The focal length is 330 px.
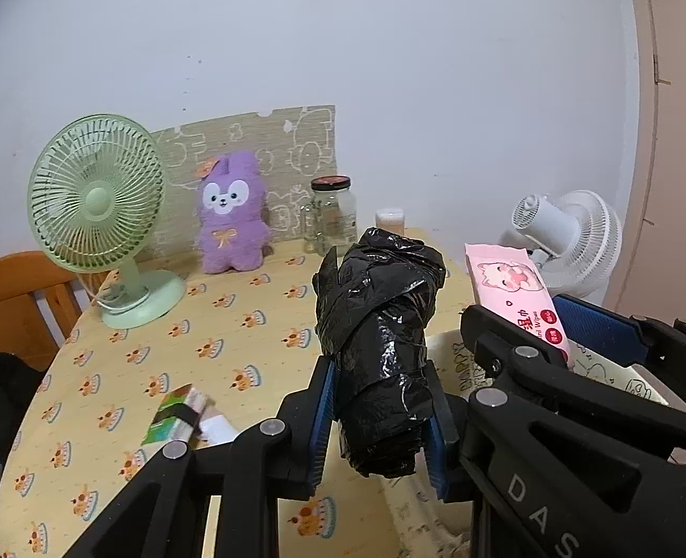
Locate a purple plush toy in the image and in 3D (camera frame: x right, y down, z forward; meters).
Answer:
(233, 212), at (-0.199, -0.118, 0.559)

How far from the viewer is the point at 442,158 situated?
0.699 m

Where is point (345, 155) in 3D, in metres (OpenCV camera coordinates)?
(0.003, -0.261, 0.657)

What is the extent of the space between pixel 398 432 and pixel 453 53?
30.62 inches

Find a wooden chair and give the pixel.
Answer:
(8, 303)

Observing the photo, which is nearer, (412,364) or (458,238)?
(412,364)

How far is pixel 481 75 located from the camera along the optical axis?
2.015 feet

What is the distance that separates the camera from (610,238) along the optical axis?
541 millimetres

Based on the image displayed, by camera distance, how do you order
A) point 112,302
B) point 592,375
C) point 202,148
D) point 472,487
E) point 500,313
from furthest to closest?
point 202,148, point 112,302, point 592,375, point 500,313, point 472,487

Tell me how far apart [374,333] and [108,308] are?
0.512m

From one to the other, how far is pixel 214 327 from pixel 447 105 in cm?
65.2

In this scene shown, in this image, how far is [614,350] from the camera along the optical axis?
98mm

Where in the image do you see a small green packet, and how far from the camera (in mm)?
(177, 413), 257 mm

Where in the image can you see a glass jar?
(334, 215)

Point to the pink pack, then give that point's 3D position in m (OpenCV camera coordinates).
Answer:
(511,293), at (0.080, 0.007, 0.142)

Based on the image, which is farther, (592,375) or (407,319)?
(592,375)

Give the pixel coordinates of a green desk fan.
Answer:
[98, 207]

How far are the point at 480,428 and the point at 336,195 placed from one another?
1.790 ft

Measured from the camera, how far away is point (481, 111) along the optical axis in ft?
2.157

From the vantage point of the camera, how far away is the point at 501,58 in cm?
59.7

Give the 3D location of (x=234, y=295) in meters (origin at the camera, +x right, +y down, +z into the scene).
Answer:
(-0.180, 0.026, 0.520)

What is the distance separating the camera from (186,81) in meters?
0.510

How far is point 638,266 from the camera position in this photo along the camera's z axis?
0.832m
